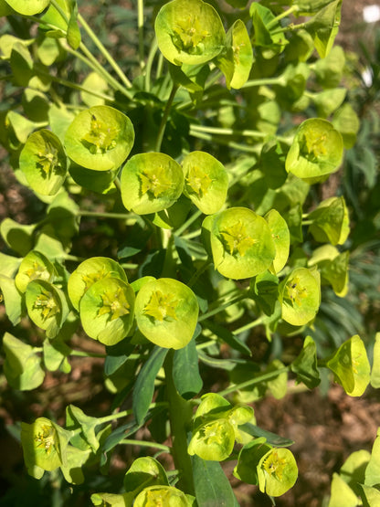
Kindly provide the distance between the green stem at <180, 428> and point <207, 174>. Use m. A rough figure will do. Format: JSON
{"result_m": 0.09}
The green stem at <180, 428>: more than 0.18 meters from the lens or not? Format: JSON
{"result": true}
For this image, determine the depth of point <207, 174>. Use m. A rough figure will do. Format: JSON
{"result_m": 0.26}
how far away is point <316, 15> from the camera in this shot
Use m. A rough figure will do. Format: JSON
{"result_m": 0.28}
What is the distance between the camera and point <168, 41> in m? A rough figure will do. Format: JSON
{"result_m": 0.25}
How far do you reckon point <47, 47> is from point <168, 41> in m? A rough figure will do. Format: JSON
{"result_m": 0.08}
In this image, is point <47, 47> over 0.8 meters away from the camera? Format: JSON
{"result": false}
